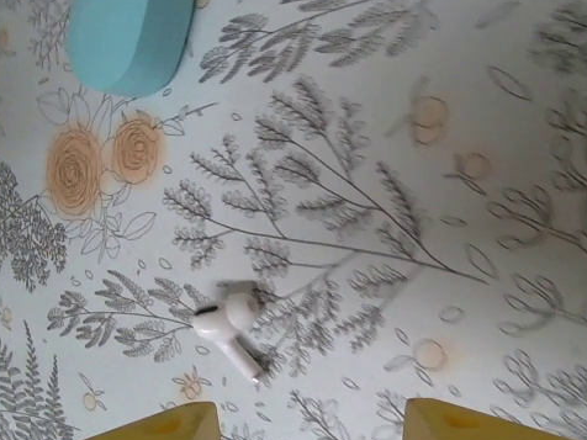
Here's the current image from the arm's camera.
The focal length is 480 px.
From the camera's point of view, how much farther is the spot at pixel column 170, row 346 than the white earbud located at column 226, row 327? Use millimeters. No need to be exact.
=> 27 mm
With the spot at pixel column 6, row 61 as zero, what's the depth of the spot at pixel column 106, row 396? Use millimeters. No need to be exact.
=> -37 mm
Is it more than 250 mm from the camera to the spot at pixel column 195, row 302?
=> nope
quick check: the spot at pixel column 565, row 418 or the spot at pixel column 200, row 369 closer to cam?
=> the spot at pixel column 565, row 418
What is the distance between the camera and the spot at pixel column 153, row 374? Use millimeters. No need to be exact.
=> 195 mm
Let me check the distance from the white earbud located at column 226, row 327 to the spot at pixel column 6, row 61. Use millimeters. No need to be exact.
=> 189 mm
